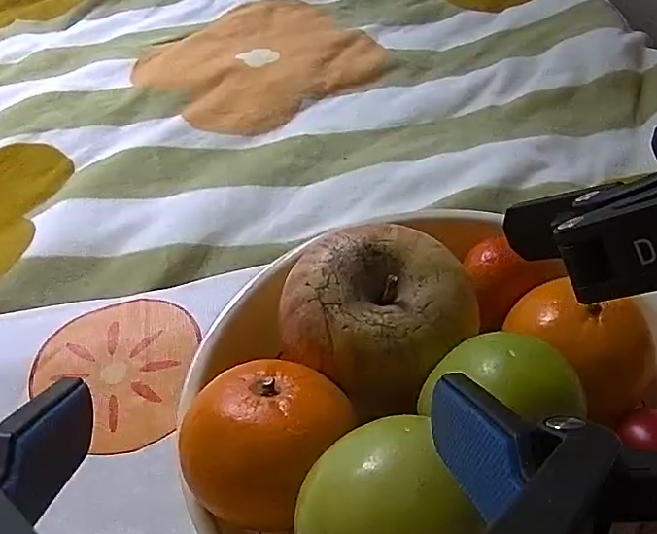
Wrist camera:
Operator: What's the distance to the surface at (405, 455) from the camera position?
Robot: 0.177 m
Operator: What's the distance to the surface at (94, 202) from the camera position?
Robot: 0.646 m
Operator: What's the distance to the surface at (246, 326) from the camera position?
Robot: 0.287 m
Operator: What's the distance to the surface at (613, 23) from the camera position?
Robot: 0.781 m
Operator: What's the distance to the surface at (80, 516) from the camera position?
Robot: 0.260 m
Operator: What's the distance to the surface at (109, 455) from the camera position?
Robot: 0.279 m
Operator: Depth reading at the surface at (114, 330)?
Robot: 0.326 m
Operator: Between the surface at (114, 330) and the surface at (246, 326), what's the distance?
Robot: 0.077 m
